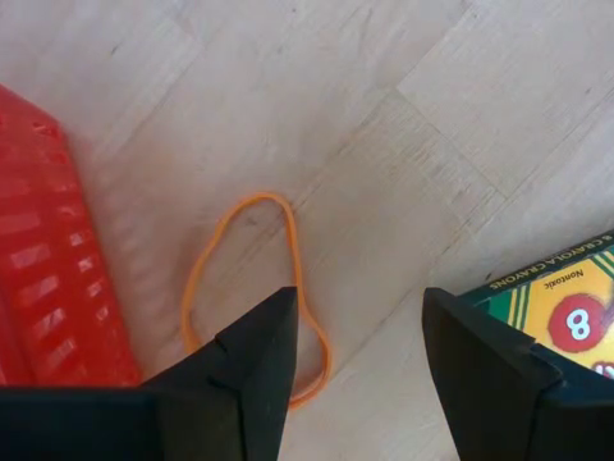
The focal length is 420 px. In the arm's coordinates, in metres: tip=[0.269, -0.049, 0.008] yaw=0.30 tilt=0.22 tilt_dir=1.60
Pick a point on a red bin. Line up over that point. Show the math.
Red bin: at (17, 324)
Spot straight below the gripper: (351, 289)
Gap right in the image ≈ -0.069 m
Gap up in the image ≈ 0.007 m (measured parallel to the ground, though from here the point appears below the landing spot)
Image right, in the arm's axes = (cos(yaw), sin(yaw)) = (cos(0.30), sin(0.30)) = (0.955, 0.296)
Image up, in the arm's axes = (-sin(yaw), cos(yaw)) = (-0.296, 0.955)
Move = gap right × image right + gap up × image up = -0.069 × (0.955, 0.296) + 0.007 × (-0.296, 0.955) = (-0.068, -0.014) m
Goal = tip + move = (0.269, -0.049) + (-0.068, -0.014) = (0.201, -0.063) m
Distance to move = √((-0.068)² + (-0.014)²) = 0.069 m
Lined up already (within 0.02 m)? 0.069 ≥ 0.02, so no
